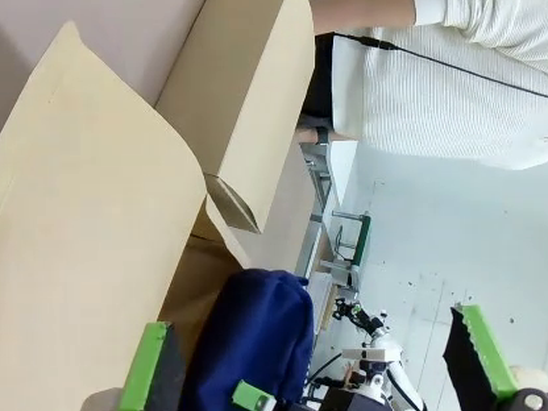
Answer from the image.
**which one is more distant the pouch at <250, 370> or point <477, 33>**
point <477, 33>

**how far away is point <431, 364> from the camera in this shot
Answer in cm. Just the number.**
336

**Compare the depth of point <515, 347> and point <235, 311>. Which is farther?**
point <515, 347>

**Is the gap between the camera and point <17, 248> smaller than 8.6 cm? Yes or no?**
no

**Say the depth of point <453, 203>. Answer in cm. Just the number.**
368

